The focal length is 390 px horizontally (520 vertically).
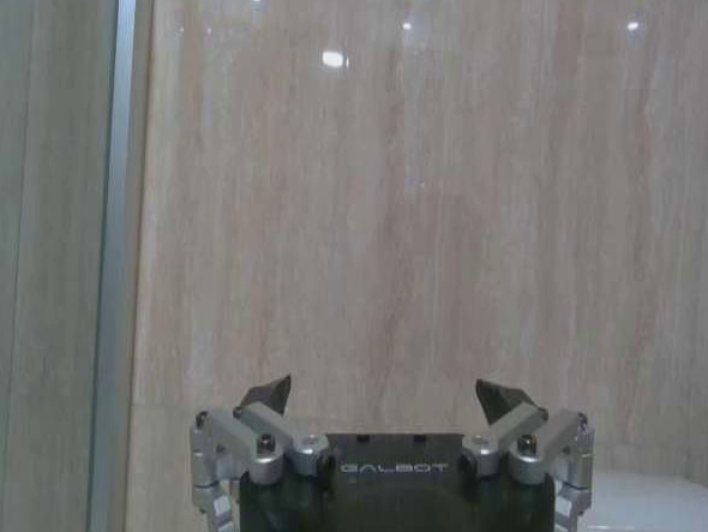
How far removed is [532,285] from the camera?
22.63 inches

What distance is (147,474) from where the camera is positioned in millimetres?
529

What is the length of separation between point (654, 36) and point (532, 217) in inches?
11.89

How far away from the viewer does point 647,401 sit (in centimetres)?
57.8

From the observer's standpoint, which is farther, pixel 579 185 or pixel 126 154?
pixel 579 185

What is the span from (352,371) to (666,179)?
21.28 inches

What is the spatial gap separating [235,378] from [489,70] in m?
0.50

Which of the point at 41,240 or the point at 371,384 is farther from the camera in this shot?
the point at 41,240

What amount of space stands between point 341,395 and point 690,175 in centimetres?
60.4

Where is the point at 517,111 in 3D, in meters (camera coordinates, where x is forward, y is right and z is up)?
(0.582, 0.249, 0.175)

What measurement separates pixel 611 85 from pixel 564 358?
0.33 m

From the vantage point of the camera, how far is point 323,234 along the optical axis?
0.56 meters

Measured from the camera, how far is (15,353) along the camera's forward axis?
2.087ft

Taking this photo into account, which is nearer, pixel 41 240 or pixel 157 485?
pixel 157 485

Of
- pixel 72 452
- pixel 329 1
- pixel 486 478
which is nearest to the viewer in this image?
pixel 486 478

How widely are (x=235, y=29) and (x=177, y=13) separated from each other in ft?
0.26

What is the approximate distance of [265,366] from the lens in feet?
1.79

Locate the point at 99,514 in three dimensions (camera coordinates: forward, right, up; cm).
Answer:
(51.5, -32.7, -24.0)

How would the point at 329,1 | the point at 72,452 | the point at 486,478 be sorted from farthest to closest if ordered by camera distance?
1. the point at 329,1
2. the point at 72,452
3. the point at 486,478

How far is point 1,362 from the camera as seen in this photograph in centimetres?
64.5

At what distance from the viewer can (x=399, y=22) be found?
0.58 m

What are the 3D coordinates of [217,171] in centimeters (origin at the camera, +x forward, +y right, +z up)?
(55.1, -18.7, 9.7)

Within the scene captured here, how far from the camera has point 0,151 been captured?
638mm
